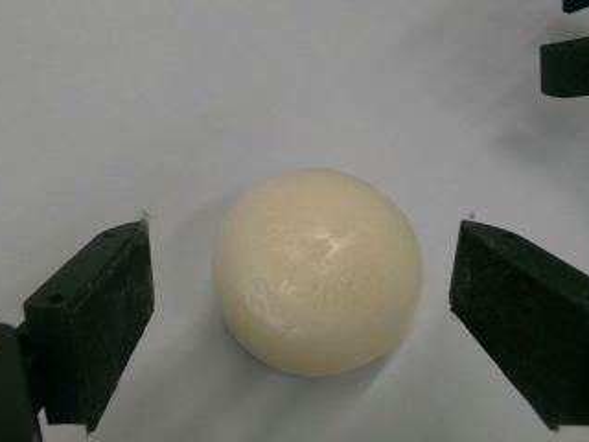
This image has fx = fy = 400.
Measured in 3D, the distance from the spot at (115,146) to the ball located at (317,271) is five inches.
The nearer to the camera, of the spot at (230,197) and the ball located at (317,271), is the ball located at (317,271).
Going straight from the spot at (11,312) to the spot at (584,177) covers ten inches.
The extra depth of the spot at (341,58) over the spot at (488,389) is three inches.
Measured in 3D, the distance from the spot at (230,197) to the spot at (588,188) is seven inches.
